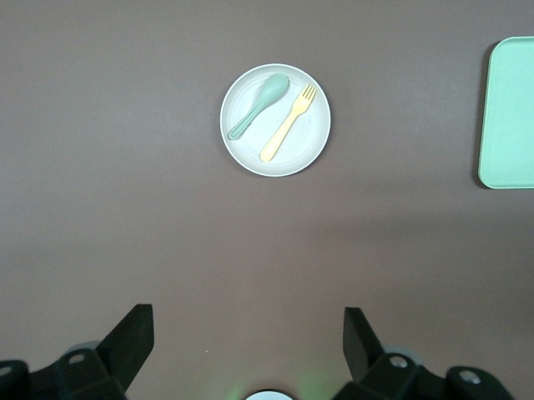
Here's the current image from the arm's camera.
I need the width of the plate. I need it in m. -> About 0.203m
In three-dimensional space, how far apart are the spoon seen at (259, 101) and the fork seen at (287, 123)? I need it in m. -> About 0.065m
